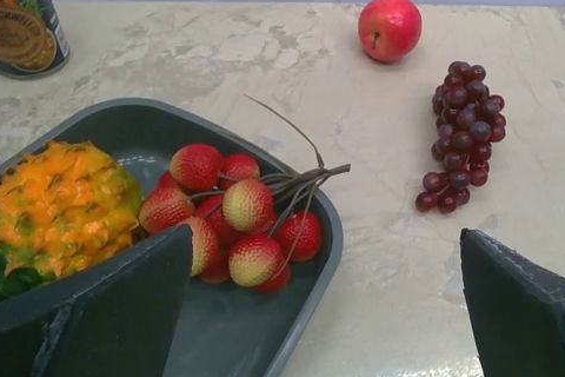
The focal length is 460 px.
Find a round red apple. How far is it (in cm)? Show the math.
Location: (391, 19)
Edge pixels: (358, 28), (420, 28)
Apparent size = 420 - 358 = 62 px
True size ~ 7.6 cm
Depth = focal length * true size / apparent size = 460 * 7.6 / 62 = 56.4 cm
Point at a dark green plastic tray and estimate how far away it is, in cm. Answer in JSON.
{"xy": [237, 337], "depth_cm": 35.7}
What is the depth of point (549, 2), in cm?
75.5
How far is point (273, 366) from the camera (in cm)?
29.2
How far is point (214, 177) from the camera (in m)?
0.355
